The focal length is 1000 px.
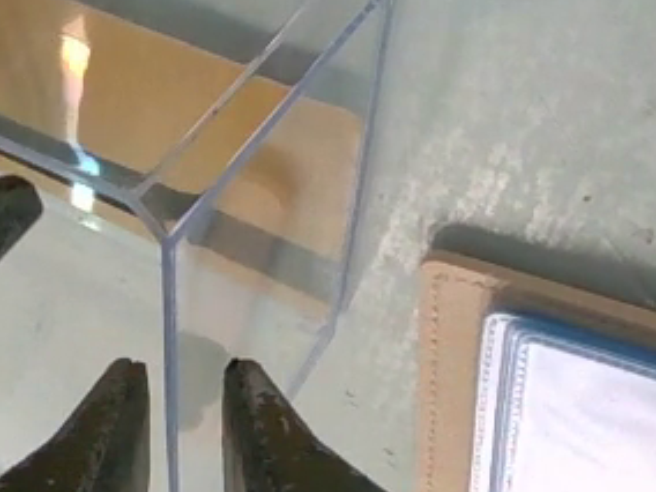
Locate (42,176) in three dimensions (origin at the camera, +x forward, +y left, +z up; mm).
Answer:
(218, 64, 16)

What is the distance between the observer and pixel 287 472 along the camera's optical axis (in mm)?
98

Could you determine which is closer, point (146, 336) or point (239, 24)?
point (239, 24)

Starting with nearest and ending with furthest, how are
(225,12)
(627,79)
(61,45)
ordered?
(627,79) < (225,12) < (61,45)

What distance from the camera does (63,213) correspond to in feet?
0.748

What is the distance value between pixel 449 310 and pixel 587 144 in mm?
45

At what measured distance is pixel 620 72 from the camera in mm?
142

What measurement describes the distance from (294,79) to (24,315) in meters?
0.141

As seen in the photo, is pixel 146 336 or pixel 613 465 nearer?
pixel 613 465

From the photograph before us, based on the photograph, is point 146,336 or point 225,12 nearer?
point 225,12

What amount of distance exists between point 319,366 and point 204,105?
70 mm

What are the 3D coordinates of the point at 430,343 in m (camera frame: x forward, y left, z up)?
(0.192, -0.019, -0.018)

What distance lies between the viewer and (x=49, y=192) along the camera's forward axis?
0.222m

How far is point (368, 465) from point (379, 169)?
91 millimetres

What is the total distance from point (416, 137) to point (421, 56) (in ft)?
0.050

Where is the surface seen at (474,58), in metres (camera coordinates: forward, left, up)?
(0.150, -0.021, 0.027)

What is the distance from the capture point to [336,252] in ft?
0.629

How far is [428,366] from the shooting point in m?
0.198

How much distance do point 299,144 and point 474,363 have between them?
0.053m

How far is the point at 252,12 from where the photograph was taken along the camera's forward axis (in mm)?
163

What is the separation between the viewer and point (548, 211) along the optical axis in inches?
6.41

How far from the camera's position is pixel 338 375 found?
0.717 feet

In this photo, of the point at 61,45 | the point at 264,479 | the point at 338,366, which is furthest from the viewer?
the point at 338,366
